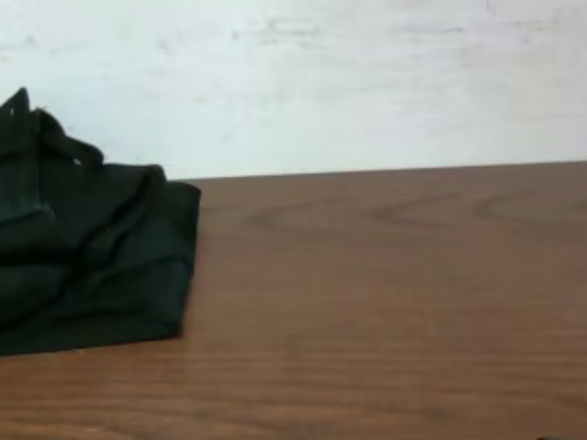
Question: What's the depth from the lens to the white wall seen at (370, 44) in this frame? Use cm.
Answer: 59.1 centimetres.

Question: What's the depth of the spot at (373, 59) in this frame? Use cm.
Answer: 59.8 centimetres.

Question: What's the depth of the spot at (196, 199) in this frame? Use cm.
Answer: 51.8 centimetres.

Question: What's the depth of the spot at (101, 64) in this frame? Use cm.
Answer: 55.6 centimetres.

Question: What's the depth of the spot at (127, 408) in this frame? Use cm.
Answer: 32.9 centimetres.

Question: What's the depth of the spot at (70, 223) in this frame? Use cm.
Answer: 40.2 centimetres.

